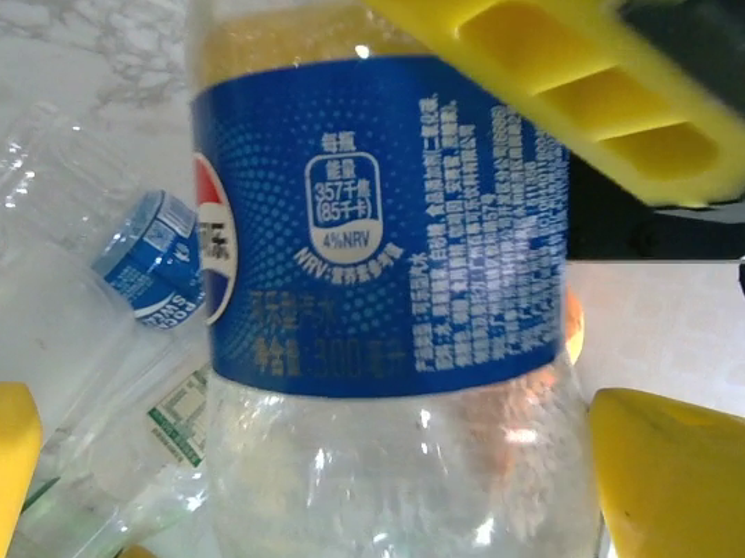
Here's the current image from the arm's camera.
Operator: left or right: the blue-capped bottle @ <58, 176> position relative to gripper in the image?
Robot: Left
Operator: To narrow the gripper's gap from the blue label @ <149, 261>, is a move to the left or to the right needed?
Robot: Left
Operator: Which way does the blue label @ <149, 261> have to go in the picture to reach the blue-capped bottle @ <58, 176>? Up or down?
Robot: Up
